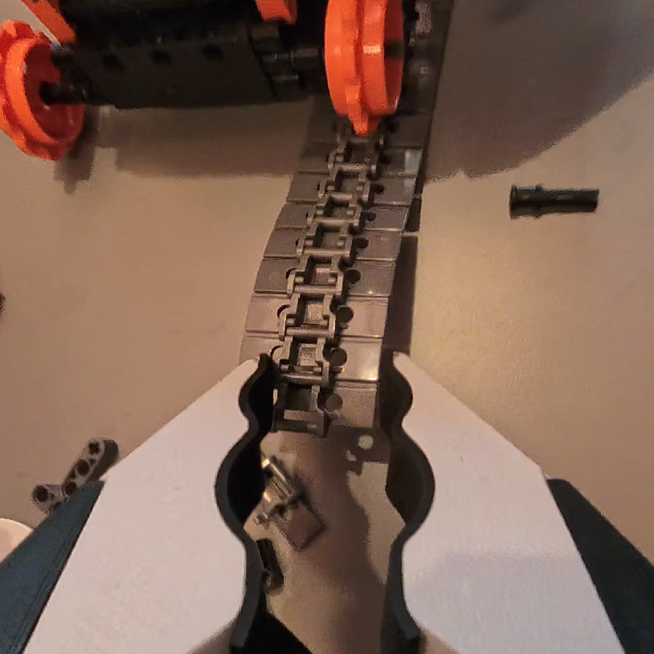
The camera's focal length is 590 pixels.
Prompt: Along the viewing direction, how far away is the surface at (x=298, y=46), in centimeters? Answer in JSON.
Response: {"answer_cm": 18.4}

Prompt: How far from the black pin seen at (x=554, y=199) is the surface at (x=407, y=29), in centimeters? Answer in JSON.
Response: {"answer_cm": 6.7}

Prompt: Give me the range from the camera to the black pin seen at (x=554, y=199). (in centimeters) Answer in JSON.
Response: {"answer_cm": 17.6}

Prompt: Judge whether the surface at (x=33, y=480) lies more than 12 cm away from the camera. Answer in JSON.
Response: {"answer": true}

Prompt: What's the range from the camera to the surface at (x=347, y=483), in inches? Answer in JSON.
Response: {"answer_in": 6.8}

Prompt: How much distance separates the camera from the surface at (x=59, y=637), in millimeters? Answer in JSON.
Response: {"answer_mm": 64}

